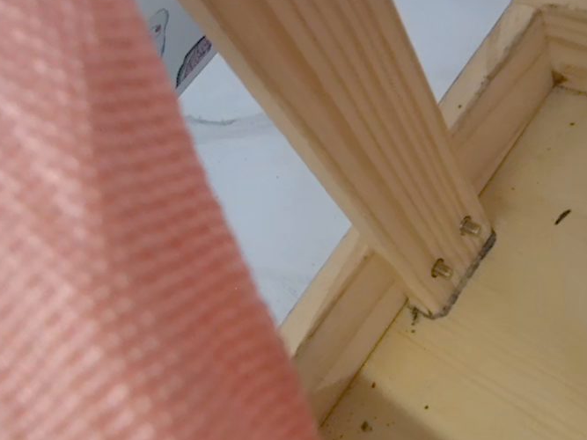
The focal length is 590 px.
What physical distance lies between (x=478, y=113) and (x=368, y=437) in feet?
0.446

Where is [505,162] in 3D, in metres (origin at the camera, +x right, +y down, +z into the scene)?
(0.100, -0.025, 0.273)

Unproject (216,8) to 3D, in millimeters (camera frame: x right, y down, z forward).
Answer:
(-17, -43, 141)

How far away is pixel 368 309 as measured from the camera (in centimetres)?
24.1

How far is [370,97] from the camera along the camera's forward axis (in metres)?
0.179

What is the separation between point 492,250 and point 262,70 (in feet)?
0.479

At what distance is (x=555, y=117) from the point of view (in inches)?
10.70

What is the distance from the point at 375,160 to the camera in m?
0.191

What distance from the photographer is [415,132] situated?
0.199 meters

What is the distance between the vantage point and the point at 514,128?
26.7cm

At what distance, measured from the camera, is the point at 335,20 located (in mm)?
161

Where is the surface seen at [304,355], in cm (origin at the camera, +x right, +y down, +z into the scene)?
(0.5, 5.0, 22.7)

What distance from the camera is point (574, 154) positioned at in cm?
25.9

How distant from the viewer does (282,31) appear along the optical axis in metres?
0.152
